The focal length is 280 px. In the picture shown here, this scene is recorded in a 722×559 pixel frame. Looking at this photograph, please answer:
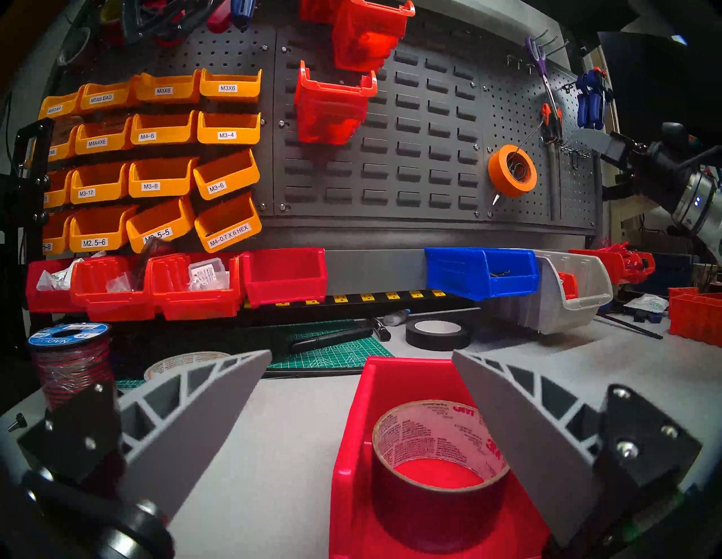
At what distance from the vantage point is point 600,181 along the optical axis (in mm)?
724

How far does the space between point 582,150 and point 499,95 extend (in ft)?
1.12

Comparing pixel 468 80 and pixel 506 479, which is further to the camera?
pixel 468 80

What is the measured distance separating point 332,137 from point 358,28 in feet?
0.57

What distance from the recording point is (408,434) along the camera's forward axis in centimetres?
18.5

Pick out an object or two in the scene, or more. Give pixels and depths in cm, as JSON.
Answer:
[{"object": "bin", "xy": [352, 488], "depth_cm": 9.7}, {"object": "tape roll", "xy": [437, 448], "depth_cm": 18.9}]

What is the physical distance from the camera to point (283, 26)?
44.2 centimetres

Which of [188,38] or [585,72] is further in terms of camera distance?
[585,72]

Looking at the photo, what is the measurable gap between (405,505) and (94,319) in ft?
1.24

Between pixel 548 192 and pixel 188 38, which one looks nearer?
pixel 188 38

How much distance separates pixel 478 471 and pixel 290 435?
155mm

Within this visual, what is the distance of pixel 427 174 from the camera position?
1.839 feet

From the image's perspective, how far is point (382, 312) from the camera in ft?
2.13

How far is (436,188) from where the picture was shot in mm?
569

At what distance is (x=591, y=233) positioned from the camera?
74.3cm

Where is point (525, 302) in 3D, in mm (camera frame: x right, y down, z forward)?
(281, 37, 447)

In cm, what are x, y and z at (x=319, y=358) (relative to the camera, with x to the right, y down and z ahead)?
(-5.9, 11.5, 40.0)

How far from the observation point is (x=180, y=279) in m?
0.34
